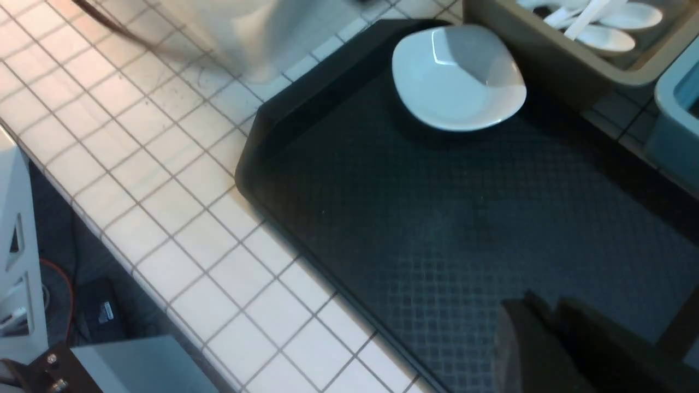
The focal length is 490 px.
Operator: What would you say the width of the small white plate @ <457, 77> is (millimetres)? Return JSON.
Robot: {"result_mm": 122}
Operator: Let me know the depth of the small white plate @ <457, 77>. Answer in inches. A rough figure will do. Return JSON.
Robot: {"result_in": 21}
